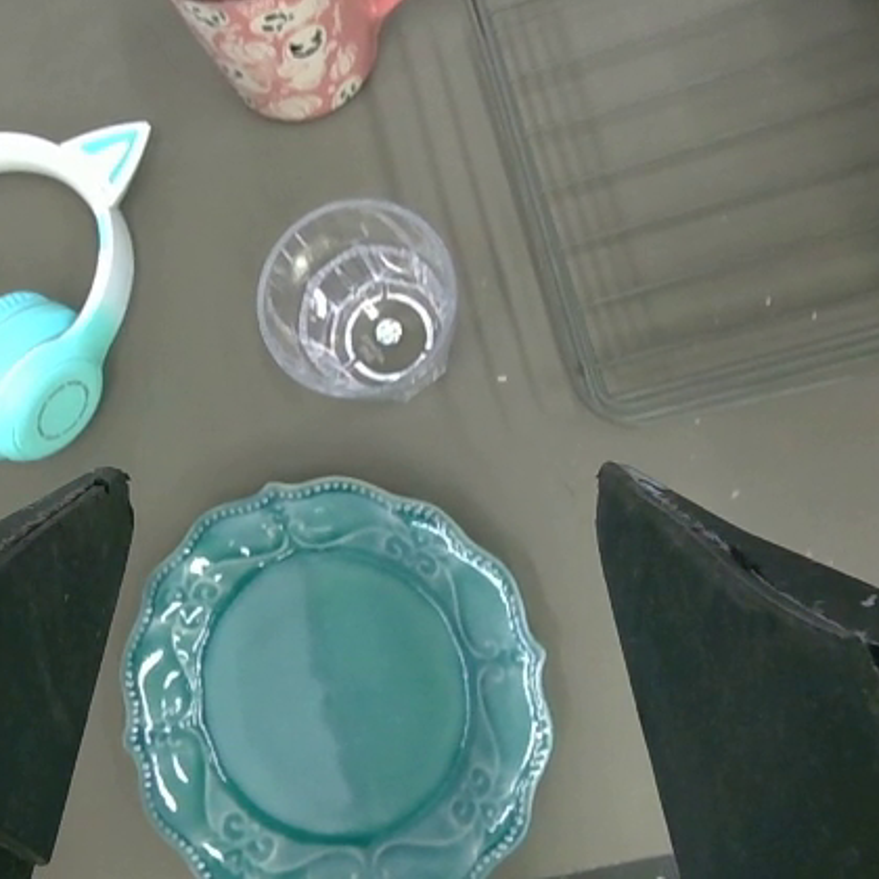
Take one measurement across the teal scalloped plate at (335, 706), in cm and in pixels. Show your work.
Actual size ≈ 20.2 cm
Edges: (124, 679), (541, 679)
Apparent size = 541 - 124 = 417 px
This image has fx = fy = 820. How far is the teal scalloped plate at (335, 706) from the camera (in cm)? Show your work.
Distance from the camera = focal length * actual size / apparent size = 820 * 20.2 / 417 = 39.7 cm
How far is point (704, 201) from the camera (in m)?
0.400
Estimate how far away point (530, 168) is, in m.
0.421
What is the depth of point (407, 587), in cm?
39.1
